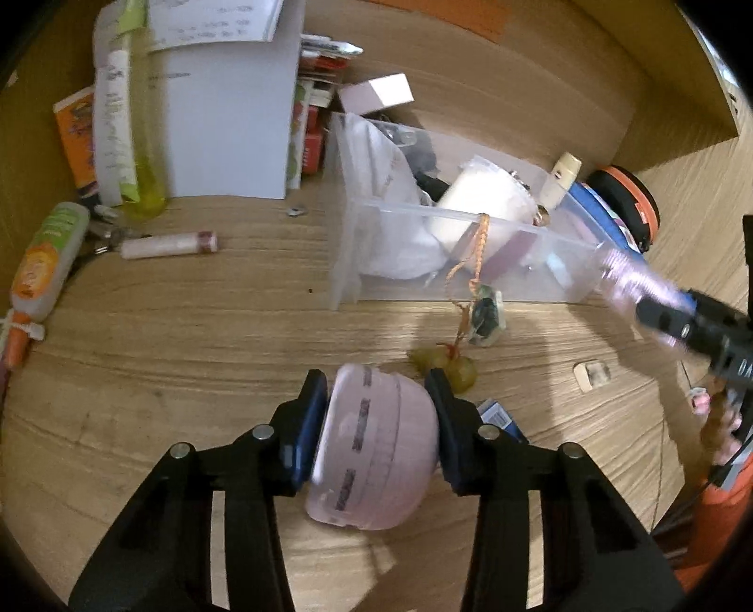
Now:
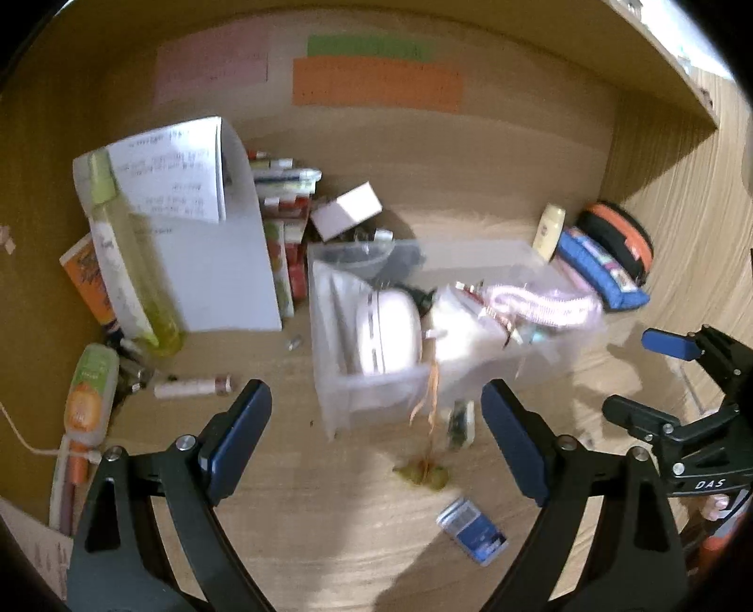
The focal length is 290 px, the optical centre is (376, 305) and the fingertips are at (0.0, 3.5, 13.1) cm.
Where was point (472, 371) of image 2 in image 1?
[510, 241]
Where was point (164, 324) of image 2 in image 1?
[152, 178]
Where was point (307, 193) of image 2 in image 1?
[349, 56]
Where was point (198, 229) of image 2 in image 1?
[224, 70]
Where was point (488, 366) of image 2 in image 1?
[520, 246]
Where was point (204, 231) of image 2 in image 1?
[230, 74]
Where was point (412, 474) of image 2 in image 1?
[435, 361]
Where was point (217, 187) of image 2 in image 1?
[273, 4]
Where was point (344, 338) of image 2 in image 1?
[375, 179]
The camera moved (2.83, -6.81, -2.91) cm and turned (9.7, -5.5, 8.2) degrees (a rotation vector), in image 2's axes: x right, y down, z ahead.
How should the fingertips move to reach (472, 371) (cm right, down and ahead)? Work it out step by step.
Same point in image 1: (510, 241)
Lens distortion: too large to triangulate
Depth by eye: about 18.5 cm
Right of the camera: about 6.5 cm
Down from the camera: about 4.5 cm
From the fingertips = (right, down, depth) - fingertips = (6.5, 4.5, 18.5) - (0.0, 3.5, 13.1) = (6.5, 1.0, 5.4) cm
Is that point where the fingertips would close? no
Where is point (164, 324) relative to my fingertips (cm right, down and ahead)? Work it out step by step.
Same point in image 1: (152, 178)
Lens distortion: too large to triangulate
Depth by eye: about 24.1 cm
Right of the camera: about -22.0 cm
Down from the camera: about 2.0 cm
From the fingertips = (right, down, depth) - fingertips = (-22.0, 2.0, 24.1) - (0.0, 3.5, 13.1) = (-22.0, -1.5, 11.0) cm
Is that point where the fingertips would close? no
